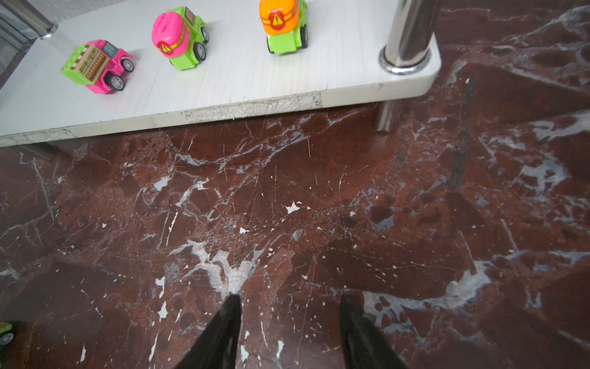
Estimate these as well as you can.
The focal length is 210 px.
Is the gripper's horizontal pixel coordinate smaller or larger than the pink plastic truck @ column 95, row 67's, when x is measured from the left edge of the camera image?
=> Larger
Once the photo is flipped left to right, which side of the frame holds the pink plastic truck, right or left?
=> Right
